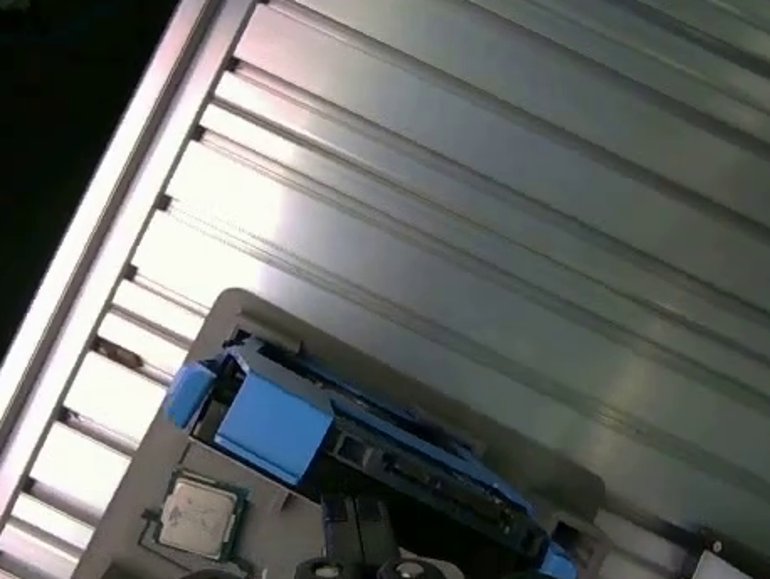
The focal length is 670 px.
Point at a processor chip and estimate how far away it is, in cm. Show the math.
Location: (199, 519)
Opposite edges: (163, 506), (235, 527)
Apparent size = sqrt((235 - 163)**2 + (527 - 506)**2) = 75 px
True size ~ 3.6 cm
Depth = focal length * true size / apparent size = 670 * 3.6 / 75 = 32.2 cm
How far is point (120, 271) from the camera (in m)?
0.34
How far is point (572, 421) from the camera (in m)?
0.34
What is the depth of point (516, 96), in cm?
34.2
